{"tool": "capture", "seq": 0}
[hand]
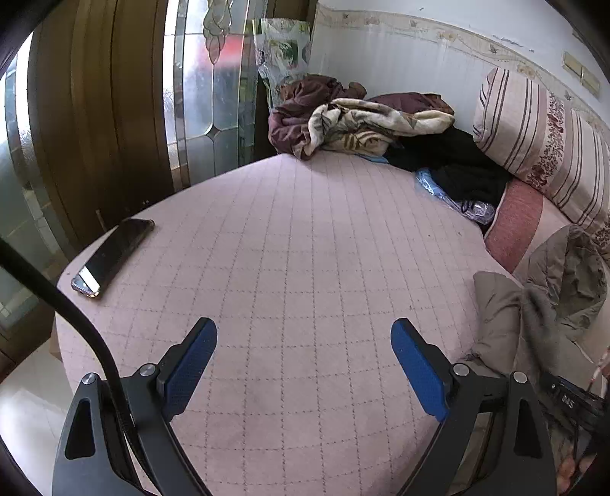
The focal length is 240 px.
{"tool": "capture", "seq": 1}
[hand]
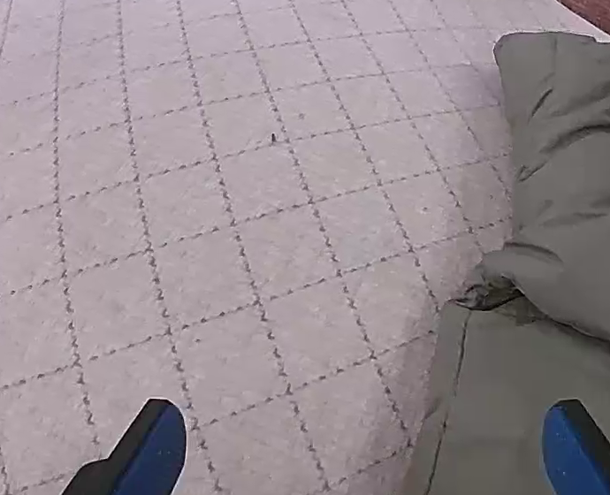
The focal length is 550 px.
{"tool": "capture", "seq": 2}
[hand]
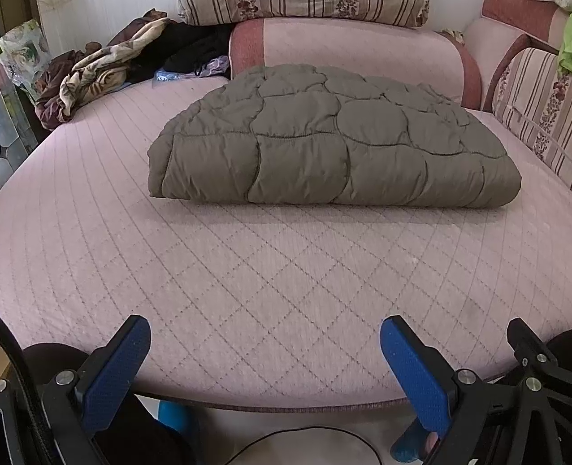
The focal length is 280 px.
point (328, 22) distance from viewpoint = 62.4 centimetres
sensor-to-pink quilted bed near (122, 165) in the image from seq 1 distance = 22.1 centimetres
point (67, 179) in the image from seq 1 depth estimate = 21.3 centimetres
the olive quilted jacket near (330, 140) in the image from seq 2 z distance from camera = 28.2 centimetres
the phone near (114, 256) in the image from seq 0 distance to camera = 25.6 centimetres
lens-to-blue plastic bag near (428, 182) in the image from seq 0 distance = 51.6 centimetres
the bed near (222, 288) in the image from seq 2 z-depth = 25.2 centimetres
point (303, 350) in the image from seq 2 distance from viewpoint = 21.9 centimetres
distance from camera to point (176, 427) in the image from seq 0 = 14.8 centimetres
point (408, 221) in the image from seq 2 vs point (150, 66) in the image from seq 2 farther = point (150, 66) in the image from seq 2
